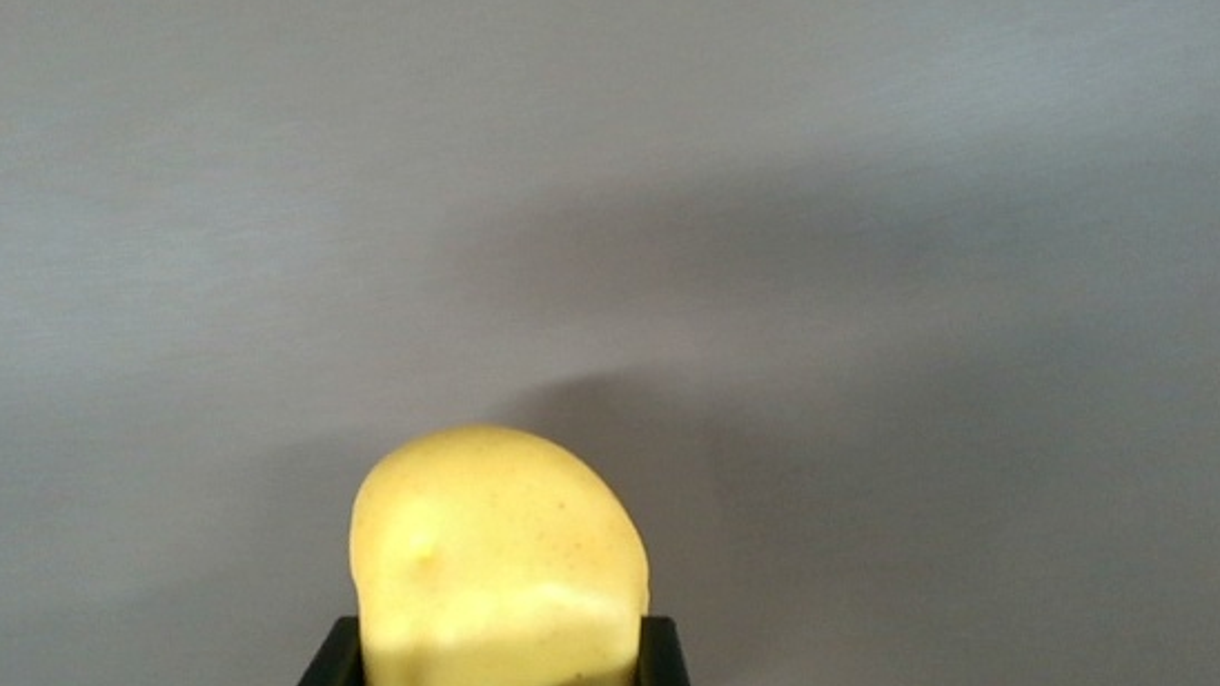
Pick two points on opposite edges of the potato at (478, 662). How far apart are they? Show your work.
Actual size ≈ 4.4 cm
Opposite edges: (363, 662), (635, 662)
Apparent size = 635 − 363 = 272 px
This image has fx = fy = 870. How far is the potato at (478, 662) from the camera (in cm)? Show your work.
Distance = focal length × actual size ÷ apparent size = 870 × 4.4 ÷ 272 = 14.1 cm
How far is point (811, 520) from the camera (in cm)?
22.6
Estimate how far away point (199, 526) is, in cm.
22.3
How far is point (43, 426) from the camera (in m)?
0.219
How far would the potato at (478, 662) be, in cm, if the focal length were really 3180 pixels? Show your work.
Distance = focal length × actual size ÷ apparent size = 3180 × 4.4 ÷ 272 = 51.4 cm
